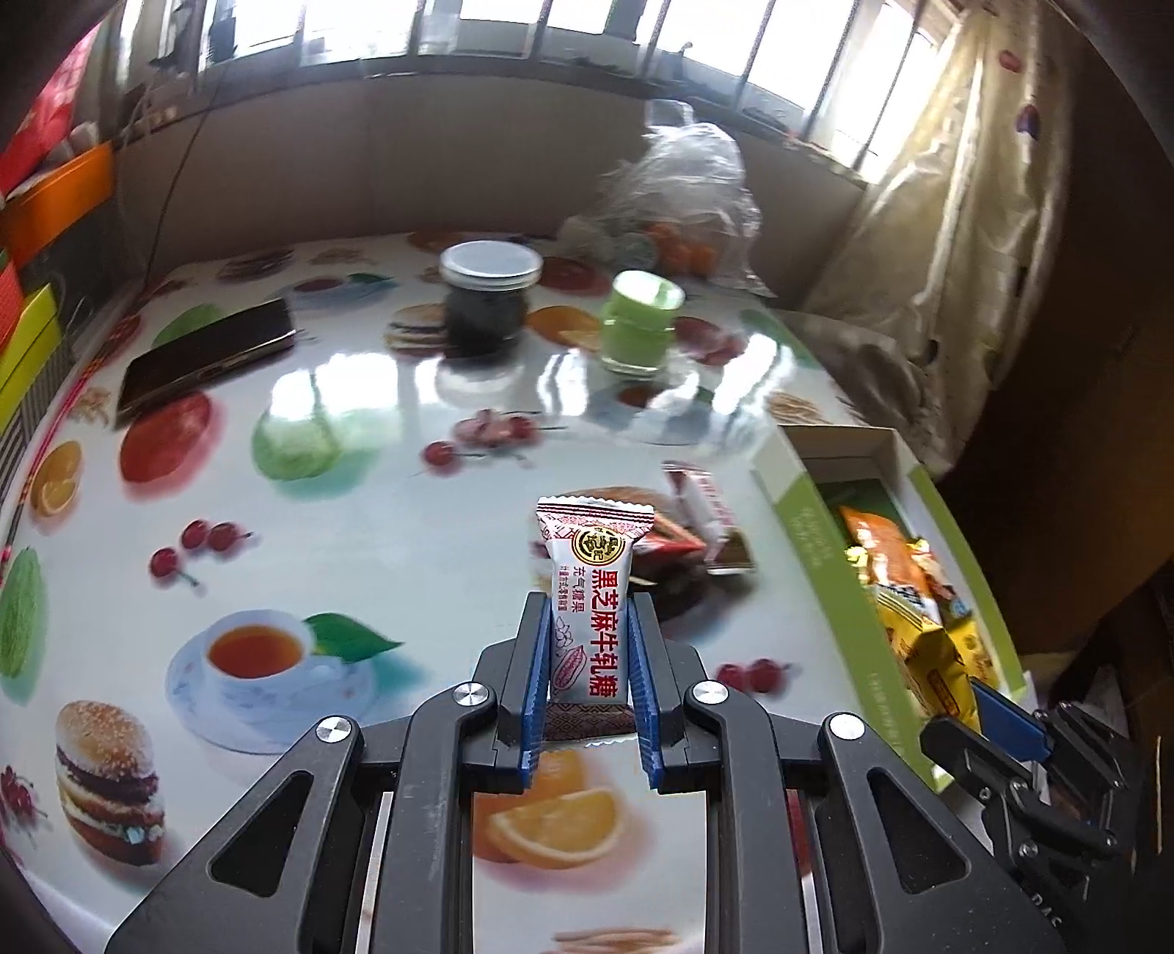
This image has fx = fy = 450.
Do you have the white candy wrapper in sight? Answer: Yep.
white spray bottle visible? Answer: Nope.
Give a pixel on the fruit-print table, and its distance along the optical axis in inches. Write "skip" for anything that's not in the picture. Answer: [330, 514], 8 inches
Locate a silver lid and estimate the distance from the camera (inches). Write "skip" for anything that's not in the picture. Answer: [491, 262], 11 inches
